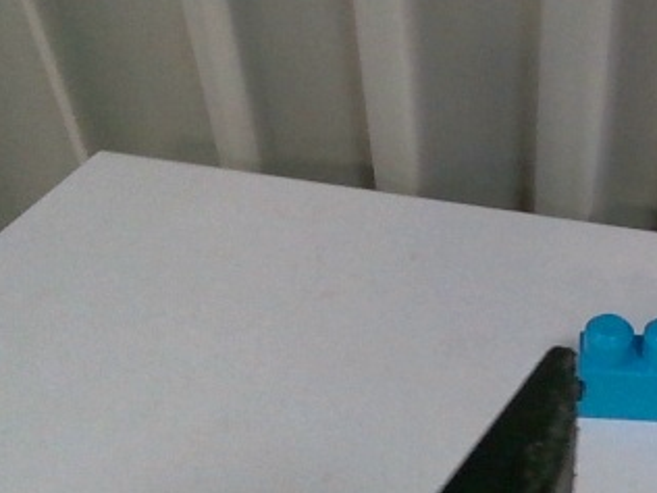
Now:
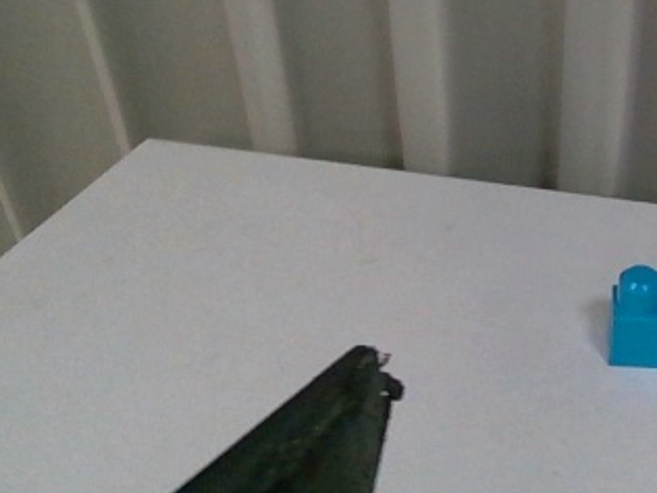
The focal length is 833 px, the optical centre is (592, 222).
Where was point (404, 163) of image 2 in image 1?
[373, 176]
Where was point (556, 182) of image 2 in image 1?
[532, 197]
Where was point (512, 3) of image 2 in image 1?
[484, 12]
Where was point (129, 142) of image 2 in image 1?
[85, 152]
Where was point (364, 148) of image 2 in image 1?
[332, 157]
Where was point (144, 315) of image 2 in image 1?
[83, 354]
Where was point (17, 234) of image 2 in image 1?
out of view
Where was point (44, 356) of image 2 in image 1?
out of view
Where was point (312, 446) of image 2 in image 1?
on the gripper
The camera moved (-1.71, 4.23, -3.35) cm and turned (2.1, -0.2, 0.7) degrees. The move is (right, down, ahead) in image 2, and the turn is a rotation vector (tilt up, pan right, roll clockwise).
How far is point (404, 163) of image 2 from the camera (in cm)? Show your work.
Same point in image 1: (373, 176)
Lens distortion: small
With the camera's turn undone = (373, 176) rotated by (-2.1, 0.2, -0.7) degrees = (376, 209)
Disparity in y = 209 - 163 = 46 px
Pixels from centre = 209 - 222 = -13 px
Depth = (focal length * move down - pixels from centre * move ahead) / disparity = (833 * 4.23 - (-13) * (-3.35)) / 46 = (3523.59 - 43.55) / 46 = 3480.04 / 46 = 75.7 cm
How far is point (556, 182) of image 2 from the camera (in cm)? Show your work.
Same point in image 1: (532, 197)
Lens distortion: small
With the camera's turn undone = (532, 197) rotated by (-2.1, 0.2, -0.7) degrees = (535, 228)
Disparity in y = 228 - 182 = 46 px
Pixels from centre = 228 - 222 = 6 px
Depth = (focal length * move down - pixels from centre * move ahead) / disparity = (833 * 4.23 - 6 * (-3.35)) / 46 = (3523.59 - (-20.1)) / 46 = 3543.69 / 46 = 77.0 cm
